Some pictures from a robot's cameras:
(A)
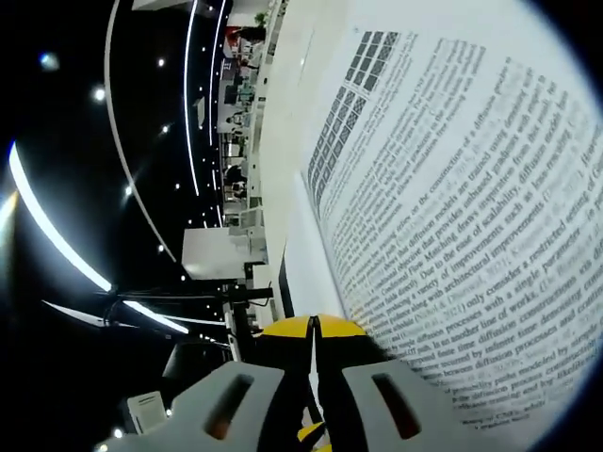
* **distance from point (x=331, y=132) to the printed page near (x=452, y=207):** 0.093m
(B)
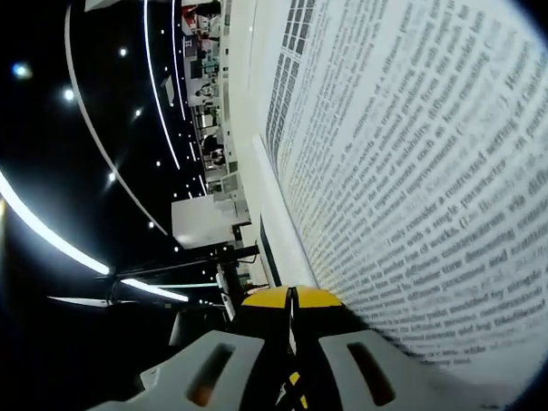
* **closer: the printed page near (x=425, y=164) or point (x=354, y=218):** the printed page near (x=425, y=164)
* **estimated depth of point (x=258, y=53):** 0.172m
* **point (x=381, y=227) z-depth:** 0.050m
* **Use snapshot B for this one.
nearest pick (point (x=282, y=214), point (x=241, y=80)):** point (x=282, y=214)
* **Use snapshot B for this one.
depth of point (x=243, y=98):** 0.333m
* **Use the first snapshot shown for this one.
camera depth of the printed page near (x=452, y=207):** 0.045m
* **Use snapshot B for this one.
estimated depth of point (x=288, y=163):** 0.119m
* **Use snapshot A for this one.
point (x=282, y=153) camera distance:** 0.327m
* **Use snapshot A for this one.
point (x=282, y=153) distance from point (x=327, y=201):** 0.239m
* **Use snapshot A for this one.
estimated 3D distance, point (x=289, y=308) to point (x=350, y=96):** 0.314m
